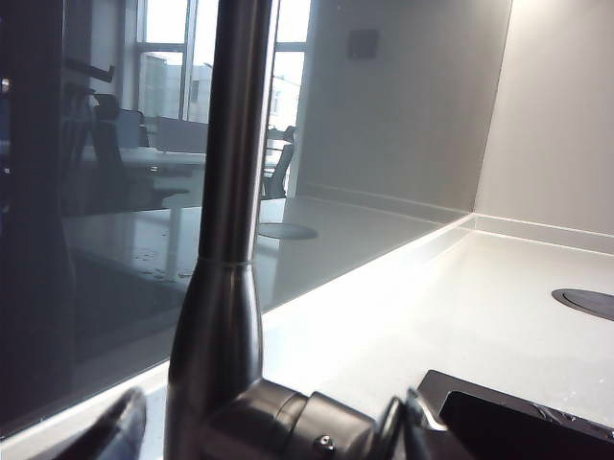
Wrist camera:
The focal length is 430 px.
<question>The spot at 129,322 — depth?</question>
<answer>I'd estimate 25.4 cm.</answer>
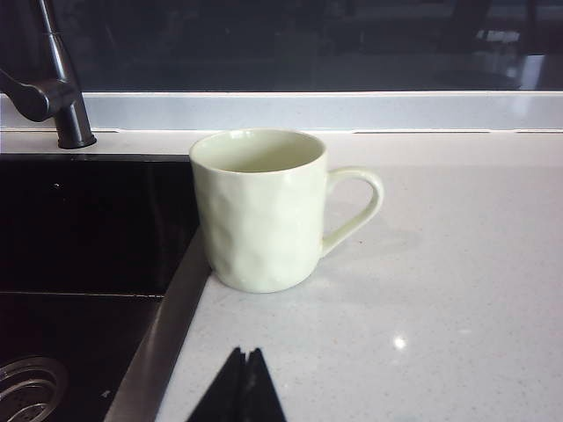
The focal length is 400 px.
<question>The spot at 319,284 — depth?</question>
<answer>I'd estimate 28.2 cm.</answer>
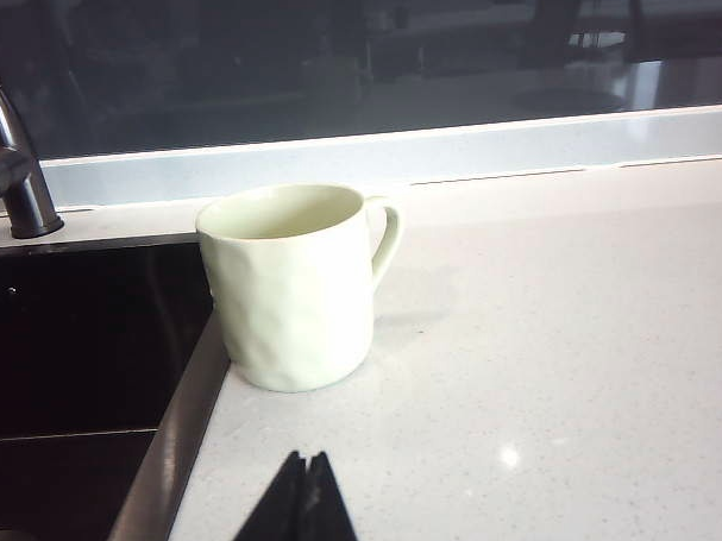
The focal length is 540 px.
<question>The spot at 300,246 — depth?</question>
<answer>I'd estimate 24.8 cm.</answer>
